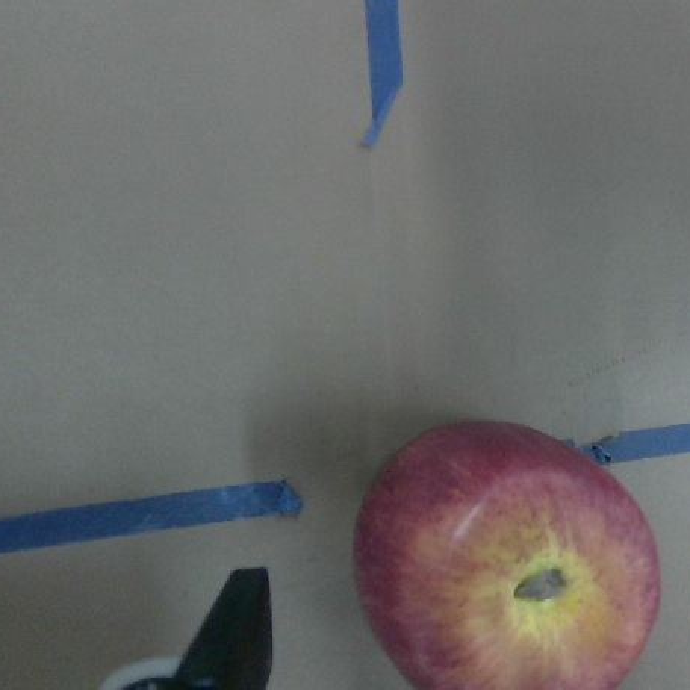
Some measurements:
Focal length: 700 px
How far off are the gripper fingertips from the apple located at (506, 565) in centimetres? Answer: 1
